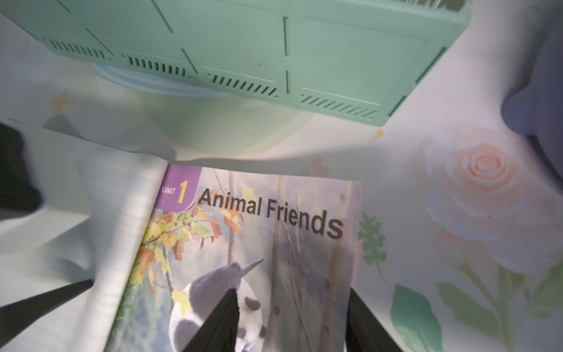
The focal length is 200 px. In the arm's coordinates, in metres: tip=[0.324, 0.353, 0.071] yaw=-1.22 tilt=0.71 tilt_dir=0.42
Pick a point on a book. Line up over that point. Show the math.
Book: pixel (257, 233)
Going straight down, the gripper lands at: (286, 272)
Gap right in the image ≈ -0.023 m
Gap up in the image ≈ 0.024 m
Image right, in the arm's axes = (cos(yaw), sin(yaw)) = (cos(-1.22), sin(-1.22)) = (0.344, -0.939)
Image up, in the arm's axes = (-sin(yaw), cos(yaw)) = (0.939, 0.344)
Move = gap right × image right + gap up × image up = -0.023 × (0.344, -0.939) + 0.024 × (0.939, 0.344) = (0.015, 0.030) m
Target = tip + move = (0.324, 0.353) + (0.015, 0.030) = (0.339, 0.383) m
Distance to move = √(0.015² + 0.030²) = 0.034 m
Lined up already (within 0.02 m)? 0.034 ≥ 0.02, so no
